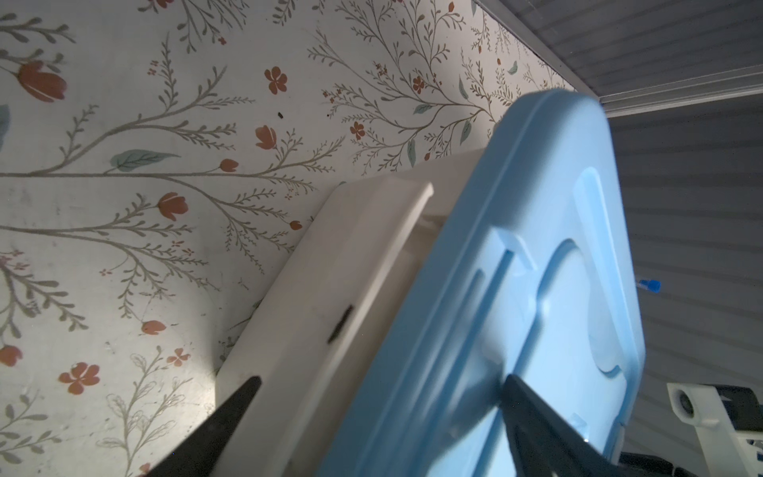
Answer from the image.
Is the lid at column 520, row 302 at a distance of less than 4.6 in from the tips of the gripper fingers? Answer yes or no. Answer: Yes.
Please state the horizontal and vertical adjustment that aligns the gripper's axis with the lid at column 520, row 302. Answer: Right by 1.8 in / up by 1.2 in.
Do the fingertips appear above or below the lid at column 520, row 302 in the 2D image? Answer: Below.
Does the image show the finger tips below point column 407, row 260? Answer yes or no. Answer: Yes.
